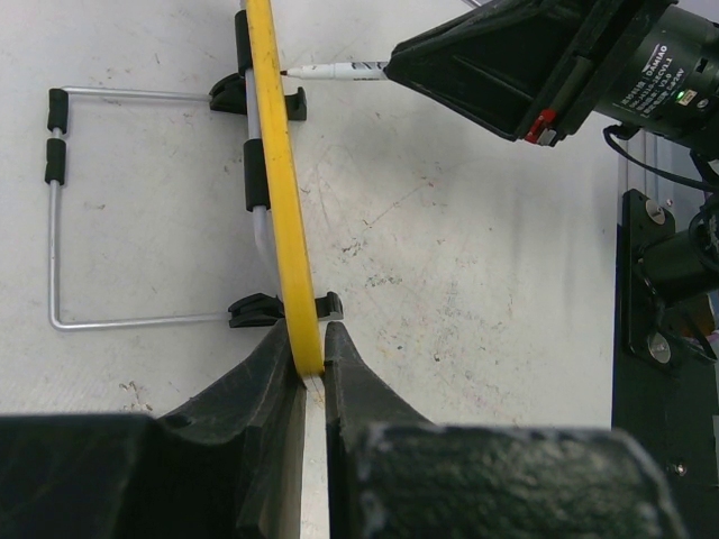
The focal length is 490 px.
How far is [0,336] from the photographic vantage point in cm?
23.8

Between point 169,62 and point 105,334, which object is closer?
point 105,334

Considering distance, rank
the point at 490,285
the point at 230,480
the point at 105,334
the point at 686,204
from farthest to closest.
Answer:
the point at 686,204 > the point at 490,285 > the point at 105,334 > the point at 230,480

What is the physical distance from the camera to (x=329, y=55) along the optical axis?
417 millimetres

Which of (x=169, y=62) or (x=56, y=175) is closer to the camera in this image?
(x=56, y=175)

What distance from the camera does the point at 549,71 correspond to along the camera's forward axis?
0.249 metres

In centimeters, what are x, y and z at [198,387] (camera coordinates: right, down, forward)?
(-9.4, 6.9, 27.5)

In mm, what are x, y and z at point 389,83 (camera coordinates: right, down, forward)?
(26, -166, 439)

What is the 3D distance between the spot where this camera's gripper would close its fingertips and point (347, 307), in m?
0.191

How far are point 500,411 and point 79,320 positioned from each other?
0.294 metres

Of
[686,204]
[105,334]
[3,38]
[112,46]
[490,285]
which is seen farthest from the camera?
[686,204]

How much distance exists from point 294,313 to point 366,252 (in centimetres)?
26.4

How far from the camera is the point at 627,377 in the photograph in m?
0.443

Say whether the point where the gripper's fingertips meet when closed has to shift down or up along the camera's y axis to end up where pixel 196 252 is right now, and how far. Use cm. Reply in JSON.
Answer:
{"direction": "up", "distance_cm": 3.0}

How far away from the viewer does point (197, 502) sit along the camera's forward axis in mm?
51

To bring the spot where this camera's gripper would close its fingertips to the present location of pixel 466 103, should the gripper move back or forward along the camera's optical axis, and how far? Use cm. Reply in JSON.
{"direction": "forward", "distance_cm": 12.3}

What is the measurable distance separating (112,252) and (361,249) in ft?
0.553

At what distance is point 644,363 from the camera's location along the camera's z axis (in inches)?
18.08

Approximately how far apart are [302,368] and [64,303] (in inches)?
8.46

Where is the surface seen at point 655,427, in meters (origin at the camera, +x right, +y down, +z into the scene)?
(0.259, 0.139, 0.437)

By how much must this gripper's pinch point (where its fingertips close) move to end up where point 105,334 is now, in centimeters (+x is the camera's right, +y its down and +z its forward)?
(-12.8, 1.7, 11.3)

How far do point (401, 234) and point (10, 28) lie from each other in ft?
0.978

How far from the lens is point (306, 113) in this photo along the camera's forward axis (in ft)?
1.247

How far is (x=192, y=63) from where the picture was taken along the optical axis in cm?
35.0

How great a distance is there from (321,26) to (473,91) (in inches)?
8.65

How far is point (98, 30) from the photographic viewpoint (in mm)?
324

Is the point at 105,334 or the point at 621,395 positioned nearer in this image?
the point at 105,334
